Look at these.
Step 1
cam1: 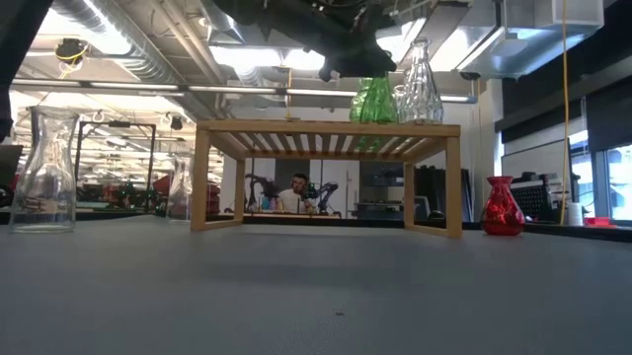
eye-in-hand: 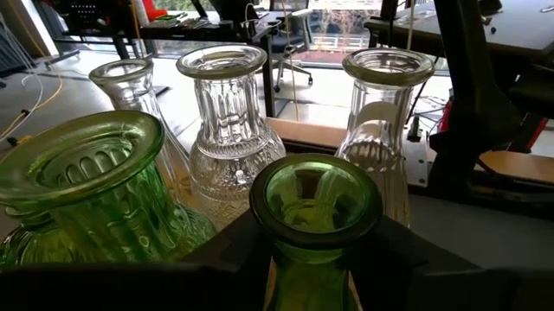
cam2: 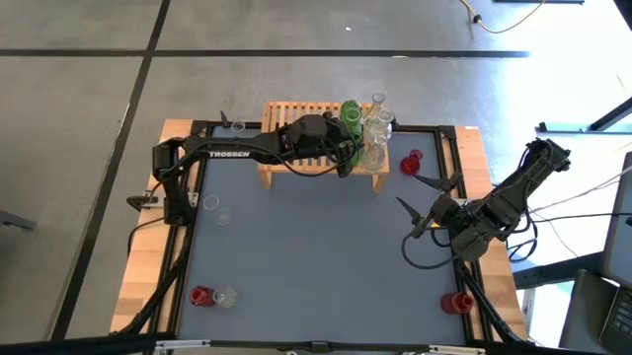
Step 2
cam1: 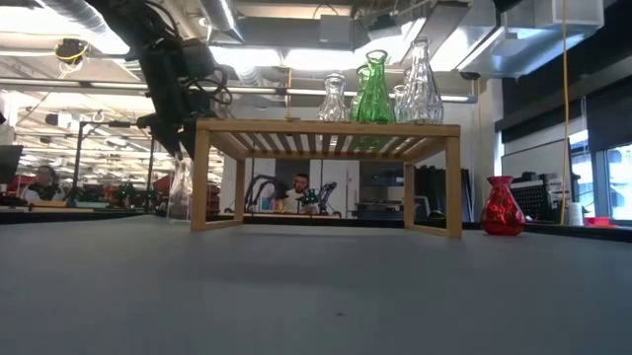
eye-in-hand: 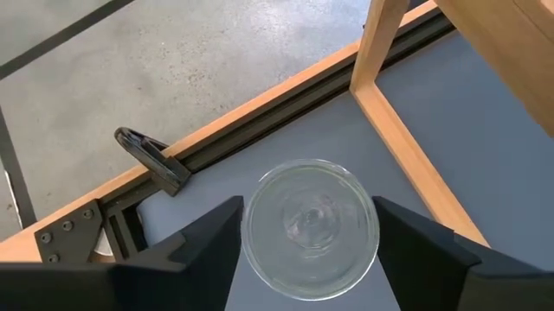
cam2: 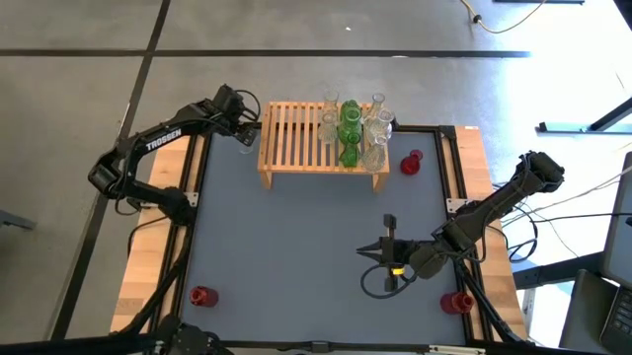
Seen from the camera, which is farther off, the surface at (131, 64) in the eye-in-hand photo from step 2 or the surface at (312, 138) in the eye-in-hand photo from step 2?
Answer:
the surface at (131, 64) in the eye-in-hand photo from step 2
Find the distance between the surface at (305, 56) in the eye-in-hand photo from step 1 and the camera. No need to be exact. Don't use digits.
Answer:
three hundred twelve centimetres
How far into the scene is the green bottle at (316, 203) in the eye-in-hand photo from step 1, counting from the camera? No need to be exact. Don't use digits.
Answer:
ten centimetres
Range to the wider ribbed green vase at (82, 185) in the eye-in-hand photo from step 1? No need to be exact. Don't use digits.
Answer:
eight centimetres
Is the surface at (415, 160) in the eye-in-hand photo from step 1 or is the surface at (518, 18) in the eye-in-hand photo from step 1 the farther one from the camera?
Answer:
the surface at (518, 18) in the eye-in-hand photo from step 1
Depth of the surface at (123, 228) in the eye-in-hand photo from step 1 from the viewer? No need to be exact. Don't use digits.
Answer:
ten centimetres
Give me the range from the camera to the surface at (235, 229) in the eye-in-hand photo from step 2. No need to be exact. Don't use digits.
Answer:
nine centimetres
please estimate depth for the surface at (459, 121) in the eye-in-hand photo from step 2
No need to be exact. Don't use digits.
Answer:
twenty-three centimetres
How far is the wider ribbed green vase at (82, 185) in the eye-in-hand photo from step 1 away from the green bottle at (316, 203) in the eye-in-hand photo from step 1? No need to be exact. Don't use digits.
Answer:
seven centimetres
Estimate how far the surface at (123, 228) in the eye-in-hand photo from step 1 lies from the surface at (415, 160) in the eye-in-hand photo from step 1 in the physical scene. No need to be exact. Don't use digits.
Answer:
fifty-one centimetres
